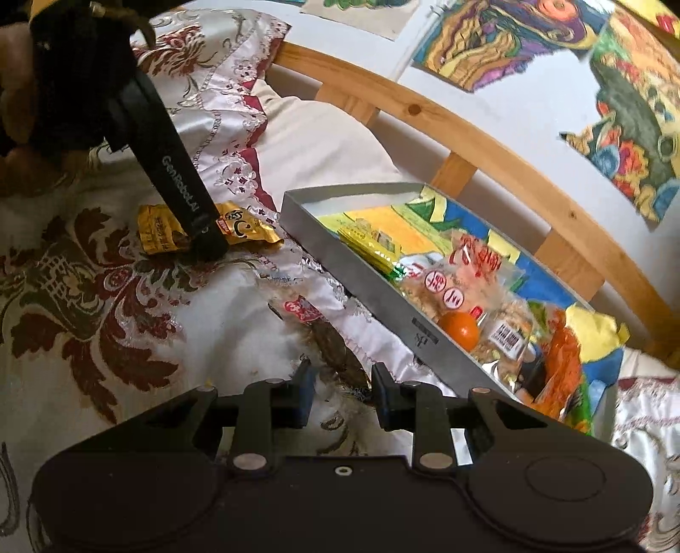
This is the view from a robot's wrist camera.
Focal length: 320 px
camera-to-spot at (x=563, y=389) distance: 183 millimeters
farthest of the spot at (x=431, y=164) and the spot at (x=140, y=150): the spot at (x=431, y=164)
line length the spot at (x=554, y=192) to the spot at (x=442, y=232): 186 millimeters
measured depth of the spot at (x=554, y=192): 363 millimeters
